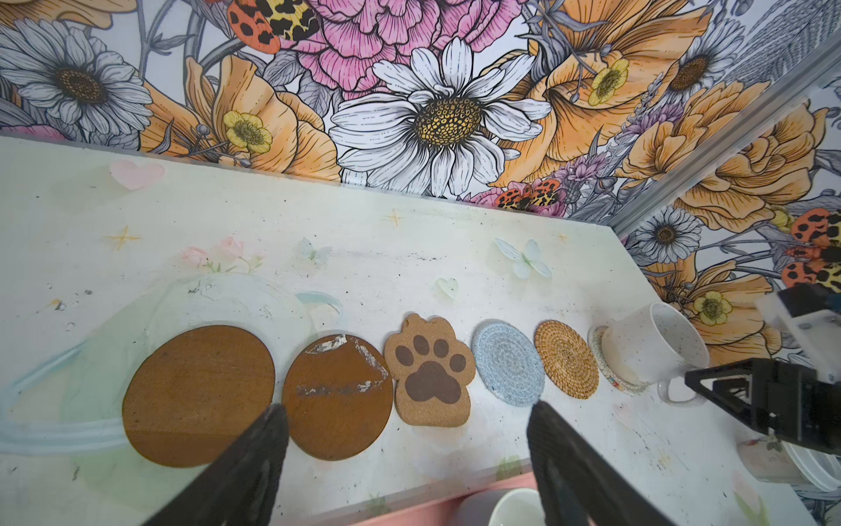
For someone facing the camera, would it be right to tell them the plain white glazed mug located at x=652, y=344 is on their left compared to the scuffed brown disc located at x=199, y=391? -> yes
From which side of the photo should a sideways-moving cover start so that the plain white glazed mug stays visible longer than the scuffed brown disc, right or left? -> left
